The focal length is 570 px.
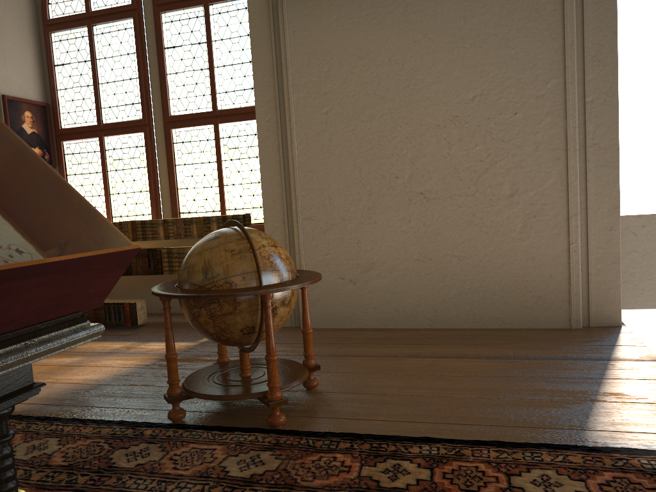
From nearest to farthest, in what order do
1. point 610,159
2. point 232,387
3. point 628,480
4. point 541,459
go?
point 628,480 < point 541,459 < point 232,387 < point 610,159

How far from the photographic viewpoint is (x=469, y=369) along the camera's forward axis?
195 inches

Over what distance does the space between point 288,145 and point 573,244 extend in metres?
3.39

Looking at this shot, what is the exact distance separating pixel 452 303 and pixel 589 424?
114 inches

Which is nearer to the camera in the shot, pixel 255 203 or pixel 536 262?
pixel 536 262

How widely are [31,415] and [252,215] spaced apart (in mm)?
4238

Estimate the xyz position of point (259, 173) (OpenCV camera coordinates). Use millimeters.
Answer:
(-969, -1184, 7996)

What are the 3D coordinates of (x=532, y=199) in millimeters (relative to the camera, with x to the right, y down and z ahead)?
(2197, -622, 6115)

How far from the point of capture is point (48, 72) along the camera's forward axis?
8734mm

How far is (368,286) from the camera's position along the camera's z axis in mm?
6725

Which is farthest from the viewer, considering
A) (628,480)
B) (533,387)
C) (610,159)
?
(610,159)

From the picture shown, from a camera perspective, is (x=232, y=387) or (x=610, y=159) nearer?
(x=232, y=387)

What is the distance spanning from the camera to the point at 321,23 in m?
6.53

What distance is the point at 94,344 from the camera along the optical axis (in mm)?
6831

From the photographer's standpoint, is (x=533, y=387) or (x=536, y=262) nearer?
(x=533, y=387)

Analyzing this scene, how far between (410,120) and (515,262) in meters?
1.96

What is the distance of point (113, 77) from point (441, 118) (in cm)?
508

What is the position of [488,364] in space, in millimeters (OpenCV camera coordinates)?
(1431, 953, 5064)

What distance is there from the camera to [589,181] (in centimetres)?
600

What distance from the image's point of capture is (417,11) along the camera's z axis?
623cm

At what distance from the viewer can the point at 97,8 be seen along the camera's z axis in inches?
331

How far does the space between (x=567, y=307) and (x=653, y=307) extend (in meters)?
1.47

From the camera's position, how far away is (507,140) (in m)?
6.12
